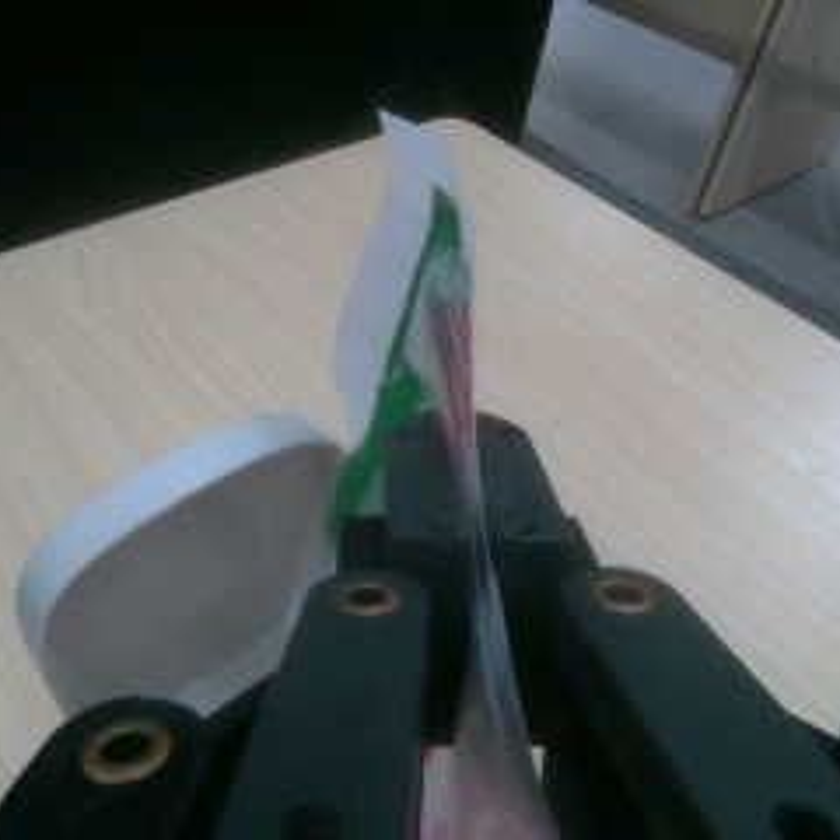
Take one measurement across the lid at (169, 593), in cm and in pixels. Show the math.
Actual size ≈ 6.5 cm
Edges: (38, 667), (326, 507)
Size in the image = √((326 − 38)² + (667 − 507)²) = 329 px
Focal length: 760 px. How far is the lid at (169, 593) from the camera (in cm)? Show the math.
Distance from the camera = focal length × actual size ÷ size in the image = 760 × 6.5 ÷ 329 = 15.0 cm
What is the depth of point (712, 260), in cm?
166.1
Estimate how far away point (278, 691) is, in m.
0.06
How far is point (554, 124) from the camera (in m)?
2.04
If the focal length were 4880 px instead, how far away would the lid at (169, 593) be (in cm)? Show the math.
Distance from the camera = focal length × actual size ÷ size in the image = 4880 × 6.5 ÷ 329 = 96.4 cm
